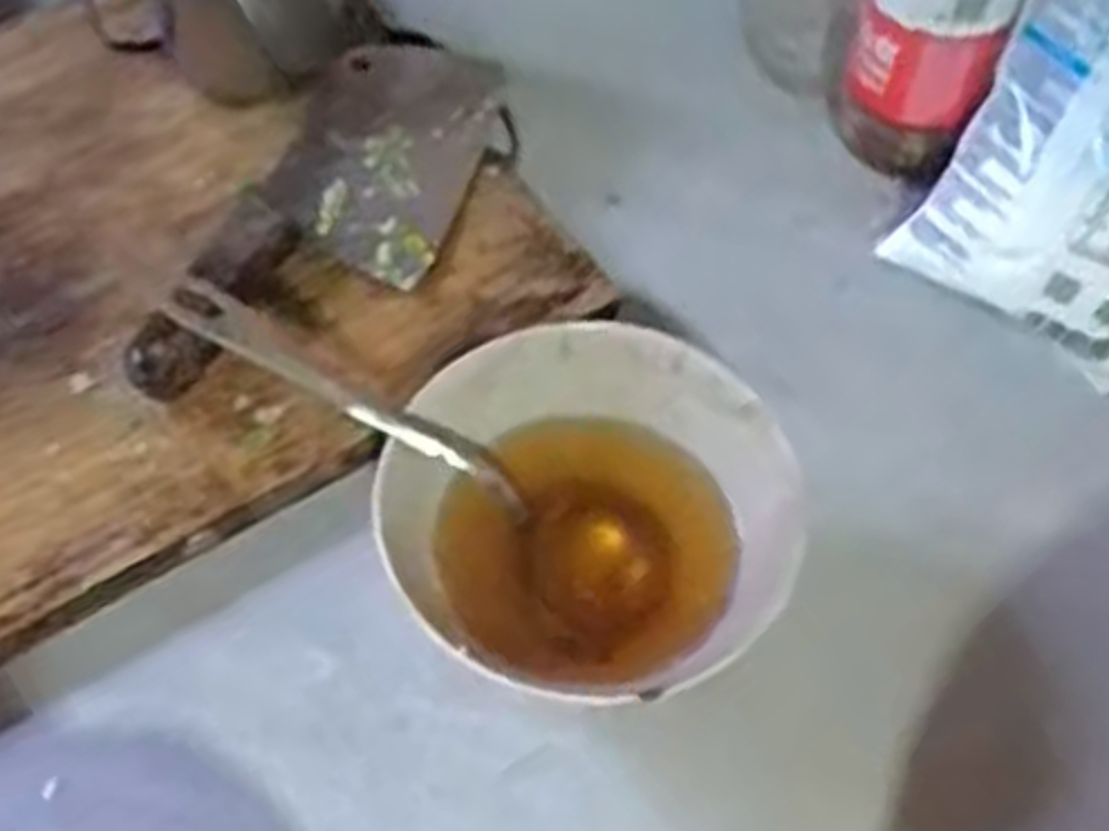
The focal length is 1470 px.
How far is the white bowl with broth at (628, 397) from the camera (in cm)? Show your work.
Opposite edges: (371, 512), (806, 512)
Actual span ≈ 16.2 cm
Apparent span = 806 − 371 = 435 px
Depth = focal length × actual span / apparent span = 1470 × 16.2 / 435 = 54.7 cm
